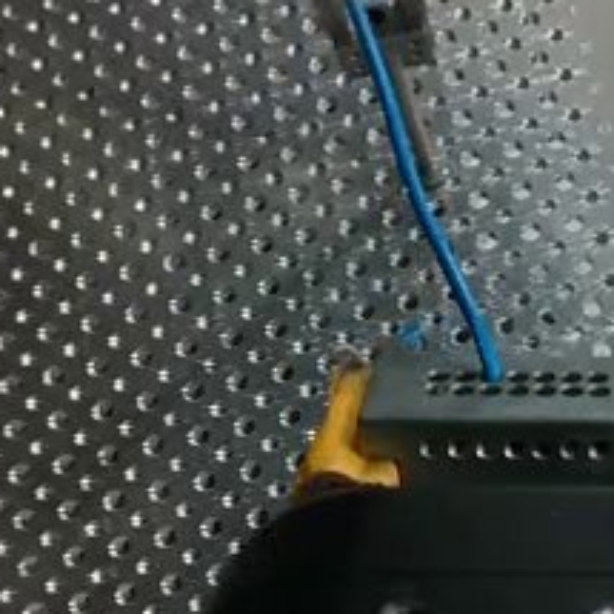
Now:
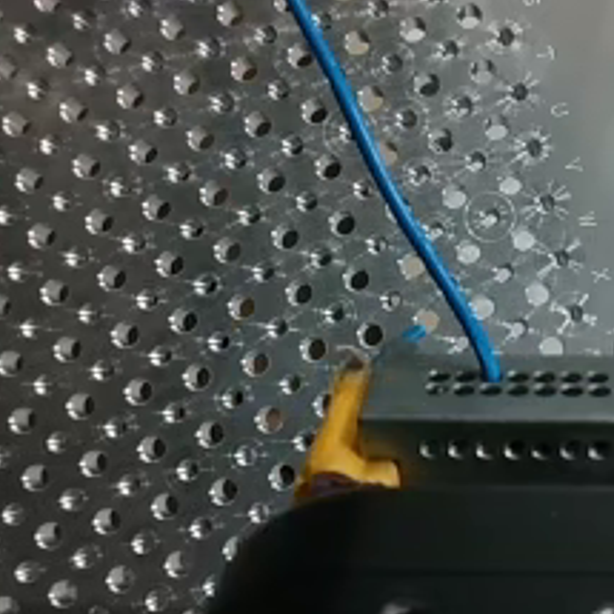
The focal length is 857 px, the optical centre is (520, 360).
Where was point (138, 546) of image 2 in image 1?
out of view
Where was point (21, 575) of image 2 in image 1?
out of view
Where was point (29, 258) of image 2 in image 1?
[240, 487]
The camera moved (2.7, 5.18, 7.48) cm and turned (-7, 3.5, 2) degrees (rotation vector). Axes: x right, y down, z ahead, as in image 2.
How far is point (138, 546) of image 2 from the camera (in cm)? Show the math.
In image 1: out of view, so can't triangulate
Depth by eye ≈ 30.8 cm
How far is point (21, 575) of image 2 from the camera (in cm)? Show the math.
In image 1: out of view, so can't triangulate
Depth by eye ≈ 30.7 cm
